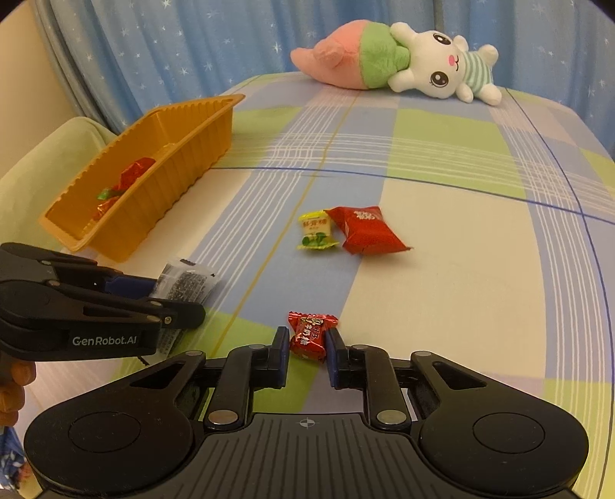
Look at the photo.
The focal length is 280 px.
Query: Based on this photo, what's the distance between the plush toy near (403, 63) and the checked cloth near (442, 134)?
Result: approx. 0.161 metres
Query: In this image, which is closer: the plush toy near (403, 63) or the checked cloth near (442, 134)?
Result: the checked cloth
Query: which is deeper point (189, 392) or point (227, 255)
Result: point (227, 255)
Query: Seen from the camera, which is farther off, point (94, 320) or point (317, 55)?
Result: point (317, 55)
